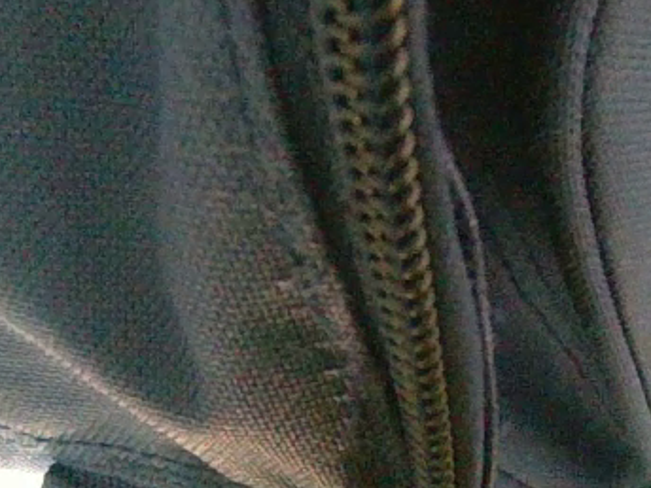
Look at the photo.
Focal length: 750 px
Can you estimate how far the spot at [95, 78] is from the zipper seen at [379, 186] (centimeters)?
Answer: 3.1 centimeters.
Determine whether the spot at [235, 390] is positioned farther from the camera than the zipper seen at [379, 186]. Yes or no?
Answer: Yes.
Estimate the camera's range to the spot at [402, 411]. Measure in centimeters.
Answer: 7.2 centimeters.
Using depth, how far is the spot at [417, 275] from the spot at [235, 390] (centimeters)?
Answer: 2.7 centimeters.
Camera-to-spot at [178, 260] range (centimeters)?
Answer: 7.5 centimeters.
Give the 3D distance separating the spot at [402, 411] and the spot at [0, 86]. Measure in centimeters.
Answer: 5.0 centimeters.
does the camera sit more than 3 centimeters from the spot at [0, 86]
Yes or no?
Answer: Yes.
